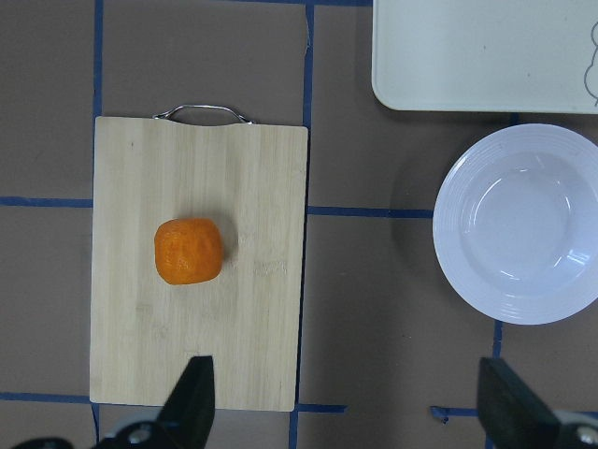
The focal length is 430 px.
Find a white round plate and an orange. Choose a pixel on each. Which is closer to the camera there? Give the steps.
White round plate: at (516, 210), depth ≈ 50.7 cm
Orange: at (188, 243), depth ≈ 44.9 cm
Depths: 44.9 < 50.7
Closer: orange
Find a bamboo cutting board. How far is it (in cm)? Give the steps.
Pixel: (235, 175)
Edge pixels: (93, 259), (301, 268)
Size in pixels = √((301 - 93)² + (268 - 259)²) = 208 px
Physical size ≈ 24.6 cm
Distance = focal length · physical size / size in pixels = 430 · 24.6 / 208 = 50.9 cm
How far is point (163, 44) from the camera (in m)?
0.50
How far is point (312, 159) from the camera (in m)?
0.51
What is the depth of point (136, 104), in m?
0.50
